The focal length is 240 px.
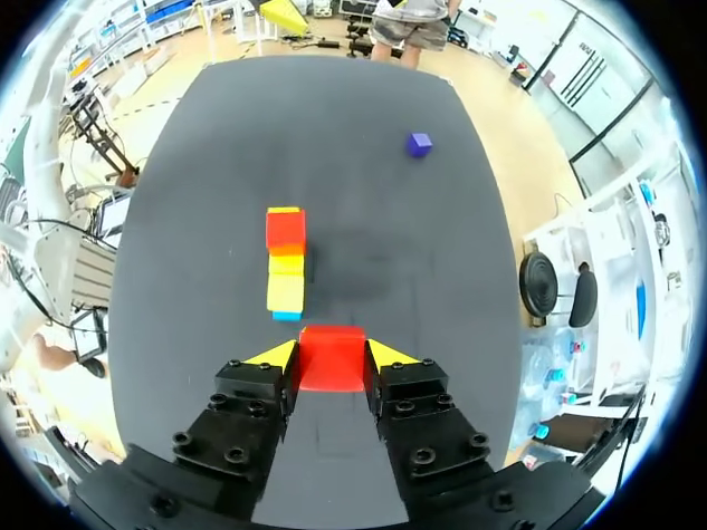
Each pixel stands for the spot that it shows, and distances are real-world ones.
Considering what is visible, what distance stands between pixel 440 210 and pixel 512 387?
330 mm

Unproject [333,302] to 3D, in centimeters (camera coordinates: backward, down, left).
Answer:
(-28.5, 4.6, 2.4)

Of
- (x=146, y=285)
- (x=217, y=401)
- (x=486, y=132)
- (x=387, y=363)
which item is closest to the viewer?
(x=217, y=401)

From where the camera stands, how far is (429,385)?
0.069 meters

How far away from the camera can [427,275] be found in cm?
31.5

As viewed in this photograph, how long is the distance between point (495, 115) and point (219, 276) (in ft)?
8.389

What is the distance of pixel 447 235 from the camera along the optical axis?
33.7 centimetres

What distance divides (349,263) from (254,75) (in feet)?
1.563

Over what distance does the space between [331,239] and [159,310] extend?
26.2cm

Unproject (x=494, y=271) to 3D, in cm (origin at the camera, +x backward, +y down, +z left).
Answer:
(-33.8, 1.2, -23.1)

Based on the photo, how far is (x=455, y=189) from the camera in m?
0.363

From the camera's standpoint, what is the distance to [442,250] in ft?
1.081

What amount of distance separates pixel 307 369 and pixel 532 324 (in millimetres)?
1574

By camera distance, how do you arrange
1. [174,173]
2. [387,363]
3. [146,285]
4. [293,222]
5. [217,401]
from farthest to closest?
[174,173] > [146,285] > [293,222] > [387,363] > [217,401]

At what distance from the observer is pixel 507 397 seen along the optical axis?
291mm

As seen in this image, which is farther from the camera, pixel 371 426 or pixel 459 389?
pixel 459 389

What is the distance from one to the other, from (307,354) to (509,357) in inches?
14.54

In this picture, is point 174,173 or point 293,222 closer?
point 293,222

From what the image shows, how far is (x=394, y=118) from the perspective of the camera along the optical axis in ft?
1.259

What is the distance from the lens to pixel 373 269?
30.4 centimetres

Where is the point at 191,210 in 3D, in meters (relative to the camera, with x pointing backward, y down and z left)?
(-0.278, -0.078, 0.234)

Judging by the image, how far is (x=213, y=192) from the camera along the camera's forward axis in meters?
0.290

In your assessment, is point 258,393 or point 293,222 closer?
point 258,393
